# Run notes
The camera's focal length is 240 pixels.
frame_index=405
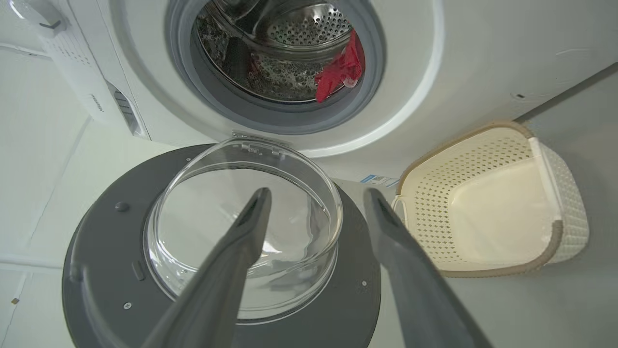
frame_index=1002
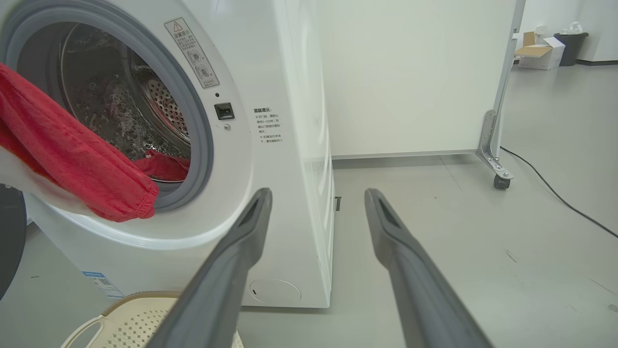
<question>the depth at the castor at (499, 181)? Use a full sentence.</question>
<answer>The estimated depth of the castor at (499, 181) from the camera is 80.6 cm.</answer>
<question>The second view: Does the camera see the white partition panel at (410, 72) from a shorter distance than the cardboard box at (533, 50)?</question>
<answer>Yes</answer>
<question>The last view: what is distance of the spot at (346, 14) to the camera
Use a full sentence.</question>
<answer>The range from the camera to the spot at (346, 14) is 70.7 cm.</answer>
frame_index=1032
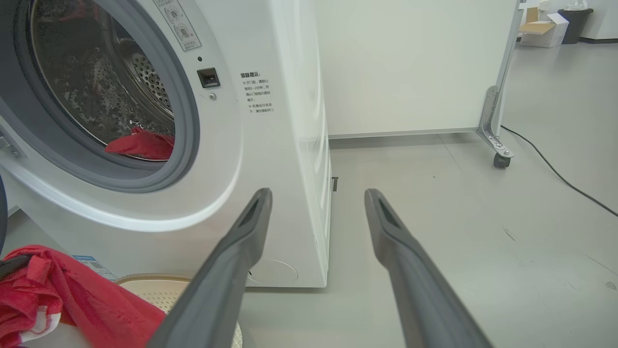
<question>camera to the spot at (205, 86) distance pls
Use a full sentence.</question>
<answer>The spot at (205, 86) sits 28.5 cm from the camera.</answer>
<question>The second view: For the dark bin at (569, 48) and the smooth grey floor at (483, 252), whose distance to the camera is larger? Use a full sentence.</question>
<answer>Given the dark bin at (569, 48) and the smooth grey floor at (483, 252), the farther one from the lens is the dark bin.</answer>
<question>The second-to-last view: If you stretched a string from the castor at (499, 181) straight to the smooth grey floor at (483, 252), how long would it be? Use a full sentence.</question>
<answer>The straight-line distance between the castor at (499, 181) and the smooth grey floor at (483, 252) is 32.9 cm.</answer>
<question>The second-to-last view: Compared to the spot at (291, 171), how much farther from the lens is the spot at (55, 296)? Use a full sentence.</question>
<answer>Measured from the camera, the spot at (55, 296) sits behind the spot at (291, 171) by 33.7 cm.</answer>
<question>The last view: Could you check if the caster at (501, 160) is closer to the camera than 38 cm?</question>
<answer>No</answer>
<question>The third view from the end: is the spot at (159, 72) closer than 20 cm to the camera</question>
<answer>No</answer>
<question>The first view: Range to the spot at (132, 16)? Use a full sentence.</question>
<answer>Relative to the camera, the spot at (132, 16) sits at a depth of 28.9 cm.</answer>
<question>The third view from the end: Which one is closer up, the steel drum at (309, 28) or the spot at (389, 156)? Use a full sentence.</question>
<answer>In the comparison between the steel drum at (309, 28) and the spot at (389, 156), the closer to the camera is the spot at (389, 156).</answer>
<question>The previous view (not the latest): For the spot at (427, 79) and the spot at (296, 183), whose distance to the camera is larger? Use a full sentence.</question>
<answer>Comparing the spot at (296, 183) and the spot at (427, 79), the more distant object is the spot at (427, 79).</answer>
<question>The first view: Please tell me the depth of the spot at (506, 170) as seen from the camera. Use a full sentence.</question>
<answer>The spot at (506, 170) appears at a camera distance of 43.2 cm.</answer>
